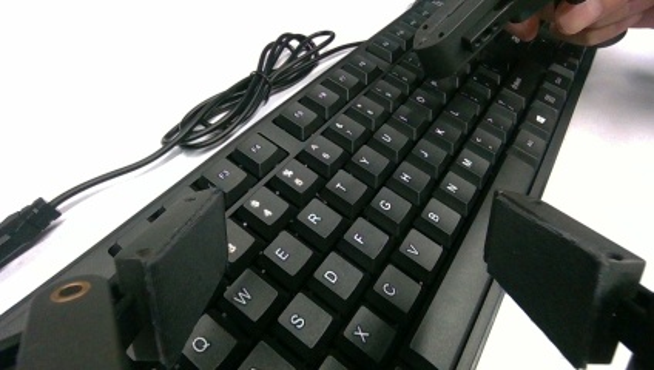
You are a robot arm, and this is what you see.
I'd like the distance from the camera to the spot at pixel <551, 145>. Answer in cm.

18.0 centimetres.

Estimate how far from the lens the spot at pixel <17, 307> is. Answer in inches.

3.5 inches.

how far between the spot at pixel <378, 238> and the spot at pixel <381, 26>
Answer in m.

0.197 metres.

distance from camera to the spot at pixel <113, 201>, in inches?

5.8 inches.

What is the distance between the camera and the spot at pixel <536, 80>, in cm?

20.8 centimetres.

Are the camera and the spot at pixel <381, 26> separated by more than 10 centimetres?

Yes.

